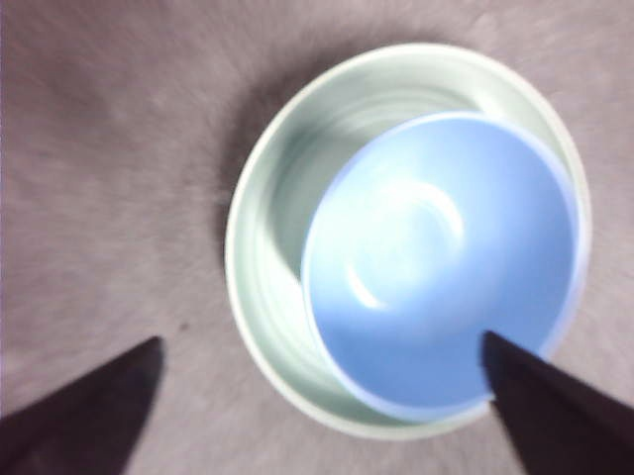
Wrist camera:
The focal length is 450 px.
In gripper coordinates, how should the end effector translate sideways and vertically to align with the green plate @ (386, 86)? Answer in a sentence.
You'd move 0.030 metres right and 0.063 metres up.
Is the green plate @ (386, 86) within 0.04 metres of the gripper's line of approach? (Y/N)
N.
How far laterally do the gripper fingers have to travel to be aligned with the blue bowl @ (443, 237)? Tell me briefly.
0.066 metres right or so.
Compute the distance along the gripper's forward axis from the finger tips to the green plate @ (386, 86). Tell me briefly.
Looks like 0.135 metres.
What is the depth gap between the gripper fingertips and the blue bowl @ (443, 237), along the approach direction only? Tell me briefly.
Around 0.134 metres forward.
